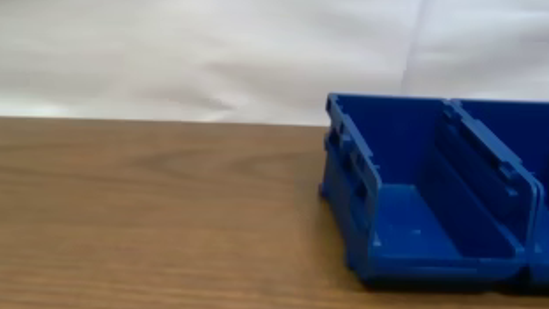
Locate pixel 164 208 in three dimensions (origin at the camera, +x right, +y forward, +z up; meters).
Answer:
(-0.089, 0.454, -0.043)

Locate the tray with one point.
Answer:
(446, 267)

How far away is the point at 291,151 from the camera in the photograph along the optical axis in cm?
57.0

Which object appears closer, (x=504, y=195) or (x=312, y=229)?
(x=504, y=195)

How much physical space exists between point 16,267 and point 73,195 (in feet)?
0.34

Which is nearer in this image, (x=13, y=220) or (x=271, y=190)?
(x=13, y=220)

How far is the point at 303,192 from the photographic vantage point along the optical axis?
1.651 ft

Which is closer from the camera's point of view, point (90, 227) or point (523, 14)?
point (90, 227)

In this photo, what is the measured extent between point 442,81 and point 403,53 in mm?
51

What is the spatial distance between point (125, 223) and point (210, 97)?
0.20 meters

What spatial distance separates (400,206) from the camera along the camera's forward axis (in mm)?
490

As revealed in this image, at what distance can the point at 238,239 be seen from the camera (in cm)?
42.7

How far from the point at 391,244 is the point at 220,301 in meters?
0.14

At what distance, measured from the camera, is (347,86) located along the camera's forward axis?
1.980 feet

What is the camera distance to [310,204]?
48.5 cm

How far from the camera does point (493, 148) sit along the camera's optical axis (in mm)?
412

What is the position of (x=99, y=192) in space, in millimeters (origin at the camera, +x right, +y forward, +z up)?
(-147, 465, -31)

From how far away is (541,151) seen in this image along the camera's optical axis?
1.675 feet
